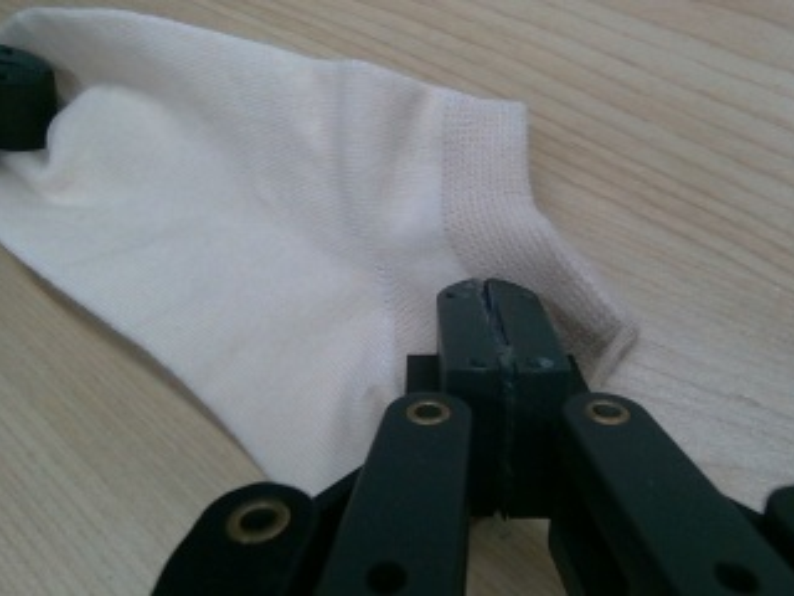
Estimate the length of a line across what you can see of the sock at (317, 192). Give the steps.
True size ≈ 9.1 cm
Edges: (168, 365), (415, 80)
Apparent size = √((415 - 168)² + (365 - 80)²) = 377 px
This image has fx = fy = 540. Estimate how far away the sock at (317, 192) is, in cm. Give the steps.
Depth = focal length × true size / apparent size = 540 × 9.1 / 377 = 13.0 cm
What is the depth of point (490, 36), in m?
0.153
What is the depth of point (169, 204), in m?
0.140
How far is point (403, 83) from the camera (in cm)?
13.3
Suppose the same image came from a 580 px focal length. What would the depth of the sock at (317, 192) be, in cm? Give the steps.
Depth = focal length × true size / apparent size = 580 × 9.1 / 377 = 14.0 cm
